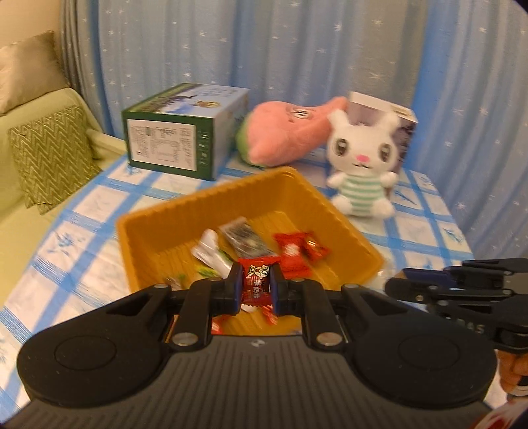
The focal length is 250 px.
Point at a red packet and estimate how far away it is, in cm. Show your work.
Location: (314, 249)
Endpoints: (303, 238), (322, 258)
Span in the image = sqrt((322 - 303)**2 + (258 - 238)**2) = 28 px
Real span ~ 3.8 cm
Depth = focal length * real span / span in the image = 250 * 3.8 / 28 = 33.9 cm
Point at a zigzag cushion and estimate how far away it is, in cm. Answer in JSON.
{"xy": [52, 155], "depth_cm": 75.9}
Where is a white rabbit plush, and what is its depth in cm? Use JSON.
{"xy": [362, 152], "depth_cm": 36.3}
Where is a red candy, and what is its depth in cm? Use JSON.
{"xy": [294, 267], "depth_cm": 30.5}
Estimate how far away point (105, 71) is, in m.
0.88
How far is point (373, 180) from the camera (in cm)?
37.5
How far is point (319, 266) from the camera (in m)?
0.33
